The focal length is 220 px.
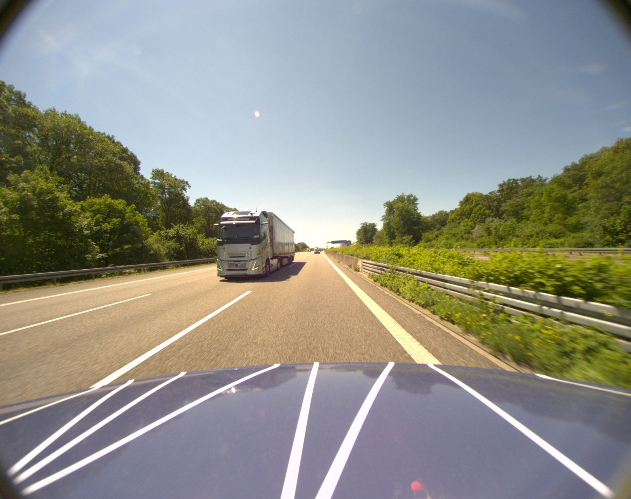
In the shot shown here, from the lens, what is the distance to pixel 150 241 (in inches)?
1010

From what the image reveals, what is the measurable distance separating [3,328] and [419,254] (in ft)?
45.4

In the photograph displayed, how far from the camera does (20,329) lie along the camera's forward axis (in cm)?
517

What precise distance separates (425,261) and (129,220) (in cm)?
2621

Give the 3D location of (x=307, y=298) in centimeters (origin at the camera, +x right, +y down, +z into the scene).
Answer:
(-31, 156, 751)

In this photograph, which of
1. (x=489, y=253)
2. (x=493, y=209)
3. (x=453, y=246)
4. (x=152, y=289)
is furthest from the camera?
(x=493, y=209)

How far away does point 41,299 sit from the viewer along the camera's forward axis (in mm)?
8693

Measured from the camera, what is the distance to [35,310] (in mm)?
6893

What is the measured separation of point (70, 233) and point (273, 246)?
575 inches

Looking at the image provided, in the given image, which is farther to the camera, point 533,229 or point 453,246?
point 453,246

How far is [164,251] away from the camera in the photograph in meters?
23.6

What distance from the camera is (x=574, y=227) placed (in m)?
30.2

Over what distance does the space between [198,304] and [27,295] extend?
9170 mm

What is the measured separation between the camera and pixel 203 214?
76.9m

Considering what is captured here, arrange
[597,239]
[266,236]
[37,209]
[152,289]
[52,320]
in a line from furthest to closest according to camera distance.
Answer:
1. [597,239]
2. [37,209]
3. [266,236]
4. [152,289]
5. [52,320]

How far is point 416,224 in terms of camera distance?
7872 centimetres

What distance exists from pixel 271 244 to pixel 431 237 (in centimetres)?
5603

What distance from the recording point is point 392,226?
74181 mm

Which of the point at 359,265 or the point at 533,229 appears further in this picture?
the point at 533,229

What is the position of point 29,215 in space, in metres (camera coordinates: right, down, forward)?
(-17.19, -2.16, 13.27)

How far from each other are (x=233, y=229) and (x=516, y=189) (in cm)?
8409

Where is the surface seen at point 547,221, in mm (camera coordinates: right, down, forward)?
(32593, -4254, 31261)
